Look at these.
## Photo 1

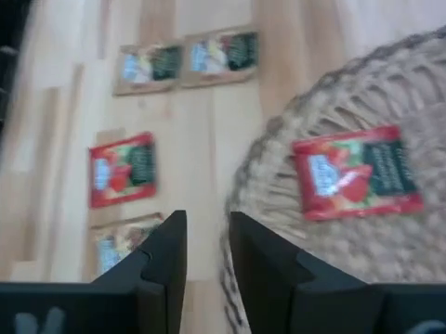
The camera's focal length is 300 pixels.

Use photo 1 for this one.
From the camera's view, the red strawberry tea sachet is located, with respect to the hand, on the right.
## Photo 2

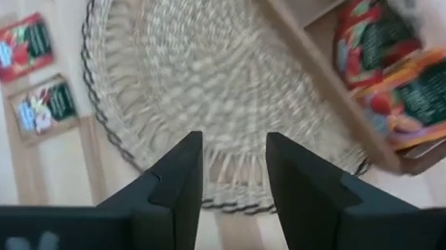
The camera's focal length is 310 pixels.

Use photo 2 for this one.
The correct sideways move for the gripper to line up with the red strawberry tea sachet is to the left.
